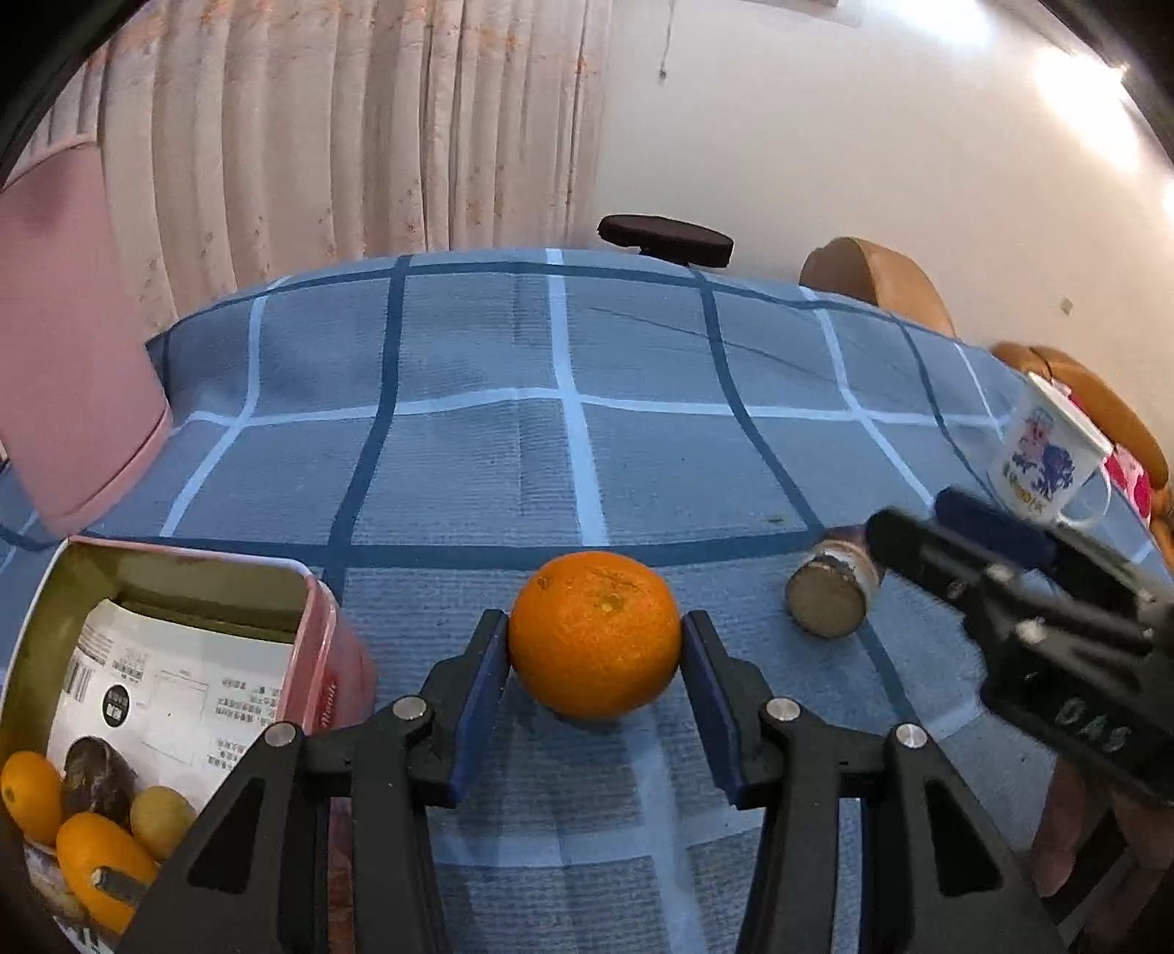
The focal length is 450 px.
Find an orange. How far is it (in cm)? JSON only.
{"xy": [593, 621], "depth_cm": 10.3}
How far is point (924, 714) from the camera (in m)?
0.13
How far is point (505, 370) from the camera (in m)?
0.25
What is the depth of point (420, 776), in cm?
6.2
